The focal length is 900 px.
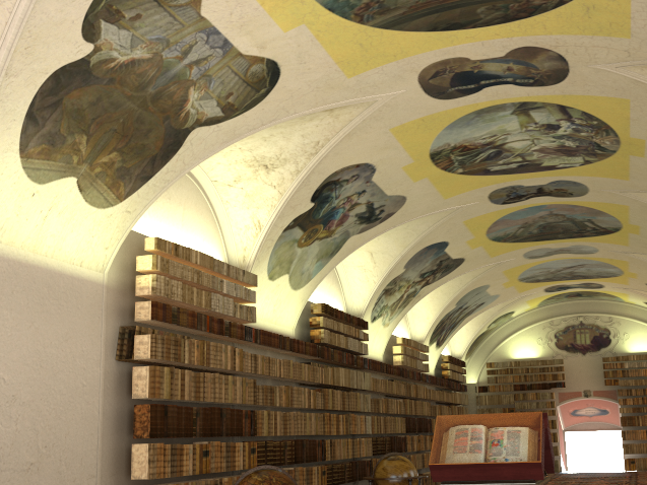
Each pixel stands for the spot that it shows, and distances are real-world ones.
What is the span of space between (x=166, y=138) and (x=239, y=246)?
16.1ft

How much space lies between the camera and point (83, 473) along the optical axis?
1231cm

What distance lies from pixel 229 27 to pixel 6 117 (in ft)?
9.76

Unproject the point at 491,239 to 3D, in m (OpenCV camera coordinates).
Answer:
(4.92, -0.07, 26.26)

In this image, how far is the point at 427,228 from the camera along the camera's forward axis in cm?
2312

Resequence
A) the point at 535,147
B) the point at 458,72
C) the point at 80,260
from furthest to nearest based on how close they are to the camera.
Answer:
1. the point at 535,147
2. the point at 458,72
3. the point at 80,260

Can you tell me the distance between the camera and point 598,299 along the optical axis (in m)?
39.8

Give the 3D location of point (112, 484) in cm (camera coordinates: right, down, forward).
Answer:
(-302, 347, 1311)

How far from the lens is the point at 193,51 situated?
11.7 meters

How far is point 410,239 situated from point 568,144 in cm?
628

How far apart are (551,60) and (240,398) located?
25.7ft

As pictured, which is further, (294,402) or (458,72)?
(294,402)

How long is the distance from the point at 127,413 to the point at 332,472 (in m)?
8.00

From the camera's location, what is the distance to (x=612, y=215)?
77.7ft

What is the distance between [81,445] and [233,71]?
549cm

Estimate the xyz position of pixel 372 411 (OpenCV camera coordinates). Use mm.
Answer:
(1313, 4533, 24185)

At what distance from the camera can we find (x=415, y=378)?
96.8 feet

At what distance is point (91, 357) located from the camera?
12.7m

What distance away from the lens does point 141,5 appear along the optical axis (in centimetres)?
1043

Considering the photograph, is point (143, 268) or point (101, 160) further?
point (143, 268)

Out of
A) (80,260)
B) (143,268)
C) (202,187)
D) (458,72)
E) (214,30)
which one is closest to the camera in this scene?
(214,30)

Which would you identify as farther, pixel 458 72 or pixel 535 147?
pixel 535 147

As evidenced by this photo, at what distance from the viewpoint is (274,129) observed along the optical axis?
1535cm
